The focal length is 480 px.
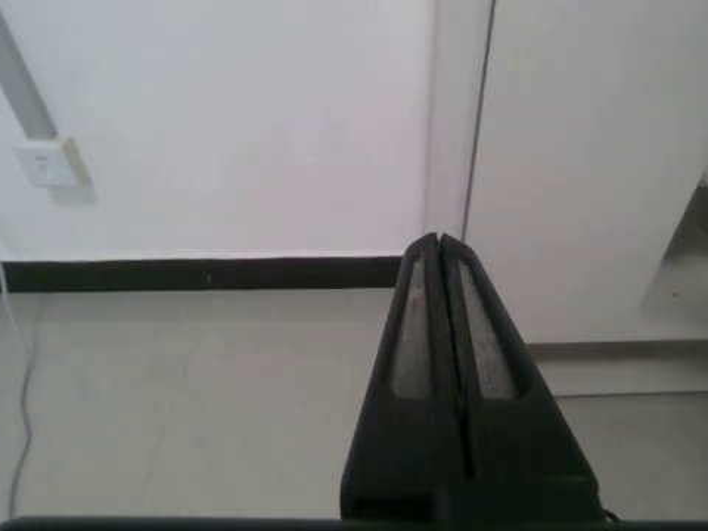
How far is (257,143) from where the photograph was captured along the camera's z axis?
2.033 ft

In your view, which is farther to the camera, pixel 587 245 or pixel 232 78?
pixel 232 78

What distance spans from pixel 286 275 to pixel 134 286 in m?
0.231

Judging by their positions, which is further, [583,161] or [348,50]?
[348,50]

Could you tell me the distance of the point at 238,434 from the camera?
593 millimetres

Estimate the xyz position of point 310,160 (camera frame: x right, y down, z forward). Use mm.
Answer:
(-55, -137, 631)

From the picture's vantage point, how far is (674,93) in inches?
13.42

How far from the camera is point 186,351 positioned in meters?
0.682

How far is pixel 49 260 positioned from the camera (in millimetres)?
739

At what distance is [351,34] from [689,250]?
523mm

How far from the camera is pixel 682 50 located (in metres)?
0.322

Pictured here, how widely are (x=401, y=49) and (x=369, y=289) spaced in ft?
1.152

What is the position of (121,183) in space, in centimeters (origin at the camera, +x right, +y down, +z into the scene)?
(-30.4, -10.8, 66.0)

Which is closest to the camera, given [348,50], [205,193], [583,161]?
[583,161]

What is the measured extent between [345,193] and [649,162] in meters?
0.382

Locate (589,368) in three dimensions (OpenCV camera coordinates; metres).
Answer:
(0.314, 0.137, 0.610)

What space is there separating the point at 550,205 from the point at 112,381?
58.4cm

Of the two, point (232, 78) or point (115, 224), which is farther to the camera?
point (115, 224)

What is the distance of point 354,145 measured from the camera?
61.5 centimetres

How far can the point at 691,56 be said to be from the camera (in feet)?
1.063

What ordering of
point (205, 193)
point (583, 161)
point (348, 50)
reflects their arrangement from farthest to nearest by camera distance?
point (205, 193)
point (348, 50)
point (583, 161)

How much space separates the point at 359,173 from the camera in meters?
0.640

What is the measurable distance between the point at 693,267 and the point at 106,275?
830 millimetres
